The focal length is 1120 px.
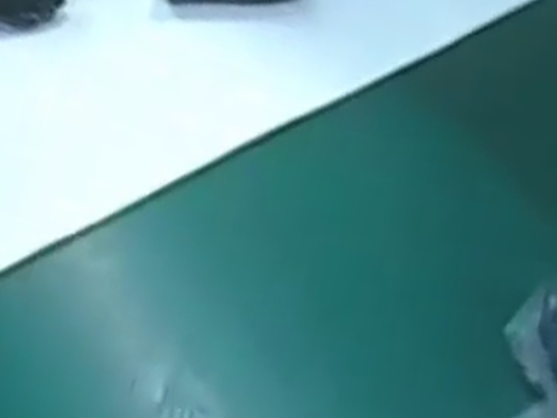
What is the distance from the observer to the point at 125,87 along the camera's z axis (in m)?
0.583

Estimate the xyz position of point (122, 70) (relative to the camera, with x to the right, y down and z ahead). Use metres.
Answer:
(-0.082, -0.072, 0.583)

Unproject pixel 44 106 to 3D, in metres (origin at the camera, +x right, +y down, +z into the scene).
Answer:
(-0.121, -0.053, 0.579)

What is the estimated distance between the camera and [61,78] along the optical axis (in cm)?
58.0

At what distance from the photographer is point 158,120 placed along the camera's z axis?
58.4 cm

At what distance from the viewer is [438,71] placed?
530 mm

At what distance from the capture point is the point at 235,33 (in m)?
0.583

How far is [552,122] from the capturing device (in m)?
0.527

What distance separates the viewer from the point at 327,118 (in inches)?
20.57

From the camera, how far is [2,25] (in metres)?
0.580

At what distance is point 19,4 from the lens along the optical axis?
0.578 metres
